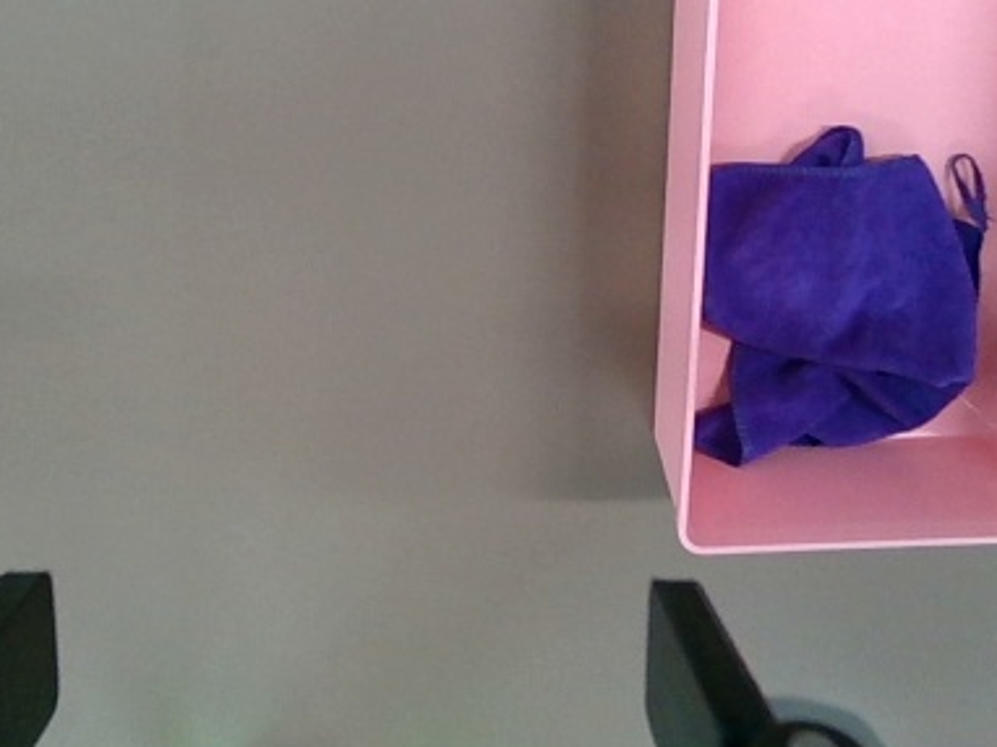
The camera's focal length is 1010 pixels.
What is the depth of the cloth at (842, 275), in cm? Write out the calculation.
True span ≈ 20.0 cm
Edge pixels: (831, 449), (852, 128)
Span in the image = √((852 - 831)² + (449 - 128)²) = 322 px
Distance = focal length × true span / span in the image = 1010 × 20.0 / 322 = 62.7 cm
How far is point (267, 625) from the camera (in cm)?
67.3
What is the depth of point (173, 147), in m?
0.57
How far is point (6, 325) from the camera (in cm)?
60.4
